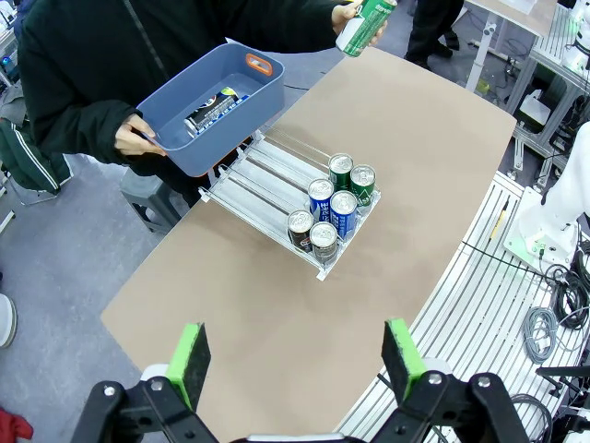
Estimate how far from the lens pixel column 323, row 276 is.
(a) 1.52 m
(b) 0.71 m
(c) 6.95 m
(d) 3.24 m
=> (b)
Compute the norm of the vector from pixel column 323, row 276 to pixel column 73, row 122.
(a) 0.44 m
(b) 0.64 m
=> (b)
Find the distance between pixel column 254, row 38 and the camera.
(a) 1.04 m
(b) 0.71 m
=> (b)
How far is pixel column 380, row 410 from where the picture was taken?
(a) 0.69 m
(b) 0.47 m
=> (a)
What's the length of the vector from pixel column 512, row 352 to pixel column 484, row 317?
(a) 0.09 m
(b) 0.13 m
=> (b)
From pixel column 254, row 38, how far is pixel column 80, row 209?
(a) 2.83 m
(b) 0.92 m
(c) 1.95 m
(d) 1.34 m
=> (c)
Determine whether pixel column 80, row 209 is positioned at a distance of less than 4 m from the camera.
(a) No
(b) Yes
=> (b)
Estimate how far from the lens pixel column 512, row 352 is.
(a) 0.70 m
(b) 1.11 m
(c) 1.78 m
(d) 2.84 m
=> (a)
